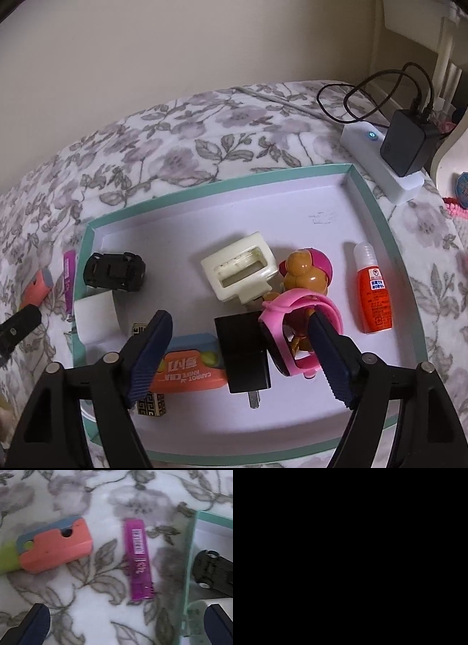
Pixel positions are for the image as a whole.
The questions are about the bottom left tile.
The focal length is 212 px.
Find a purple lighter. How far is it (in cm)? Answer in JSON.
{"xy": [138, 568], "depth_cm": 19.2}
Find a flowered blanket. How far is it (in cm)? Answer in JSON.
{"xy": [64, 475], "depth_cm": 24.0}
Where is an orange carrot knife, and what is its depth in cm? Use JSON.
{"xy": [51, 550], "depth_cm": 17.8}
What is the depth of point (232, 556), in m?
0.217
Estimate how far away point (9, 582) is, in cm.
18.0
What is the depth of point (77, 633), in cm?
17.1
